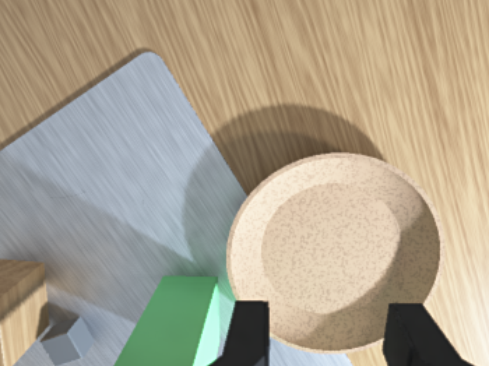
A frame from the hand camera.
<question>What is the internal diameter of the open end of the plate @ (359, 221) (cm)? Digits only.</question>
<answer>17</answer>
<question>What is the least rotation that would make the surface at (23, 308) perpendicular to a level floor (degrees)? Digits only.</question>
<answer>0</answer>
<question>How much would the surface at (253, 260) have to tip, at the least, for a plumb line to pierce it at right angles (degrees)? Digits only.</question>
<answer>32</answer>
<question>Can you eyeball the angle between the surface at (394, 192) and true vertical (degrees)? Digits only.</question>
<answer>54</answer>
